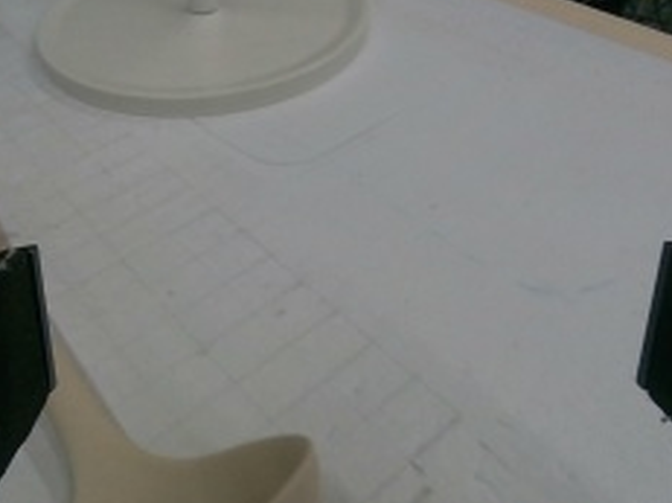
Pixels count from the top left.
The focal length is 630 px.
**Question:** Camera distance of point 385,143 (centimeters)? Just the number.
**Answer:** 31

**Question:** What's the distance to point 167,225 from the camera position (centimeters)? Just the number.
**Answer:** 27

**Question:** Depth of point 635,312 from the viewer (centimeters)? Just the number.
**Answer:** 24

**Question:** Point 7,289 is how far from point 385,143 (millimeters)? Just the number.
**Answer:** 252

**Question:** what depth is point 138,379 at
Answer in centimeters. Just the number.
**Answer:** 21

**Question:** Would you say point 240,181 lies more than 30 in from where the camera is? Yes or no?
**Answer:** No.

